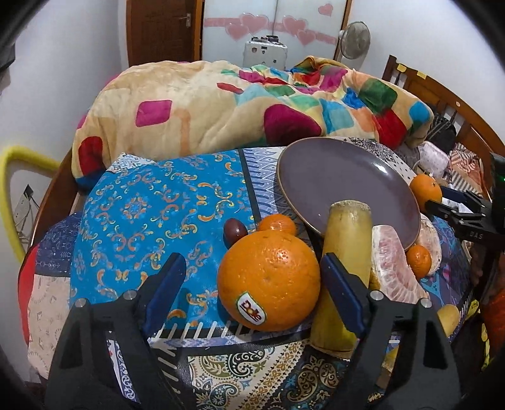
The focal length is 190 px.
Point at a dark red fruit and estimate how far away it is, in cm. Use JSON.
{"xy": [235, 230], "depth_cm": 15.9}
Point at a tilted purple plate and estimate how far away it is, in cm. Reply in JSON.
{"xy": [343, 186], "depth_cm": 22.1}
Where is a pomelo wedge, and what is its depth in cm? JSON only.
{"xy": [394, 265], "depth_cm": 11.9}
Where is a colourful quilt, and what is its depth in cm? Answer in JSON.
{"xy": [239, 104], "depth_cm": 41.5}
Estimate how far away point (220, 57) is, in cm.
147.1
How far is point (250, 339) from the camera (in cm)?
11.2
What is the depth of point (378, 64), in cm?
113.3
